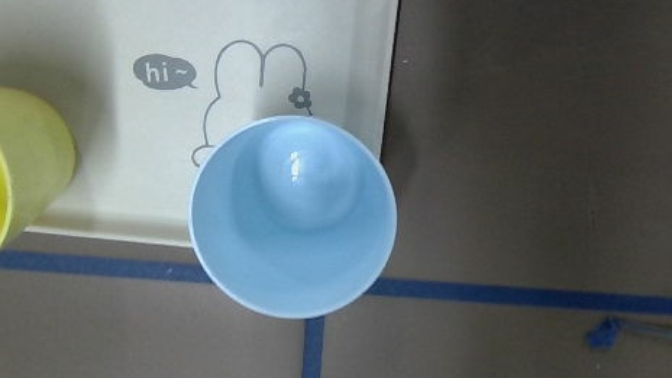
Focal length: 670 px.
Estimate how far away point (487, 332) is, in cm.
35.7
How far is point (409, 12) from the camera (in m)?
0.311
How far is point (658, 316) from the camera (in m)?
0.361
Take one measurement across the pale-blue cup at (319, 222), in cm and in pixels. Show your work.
Actual size ≈ 7.6 cm
Edges: (191, 197), (394, 237)
Apparent size = √((394 - 191)² + (237 - 197)²) = 207 px
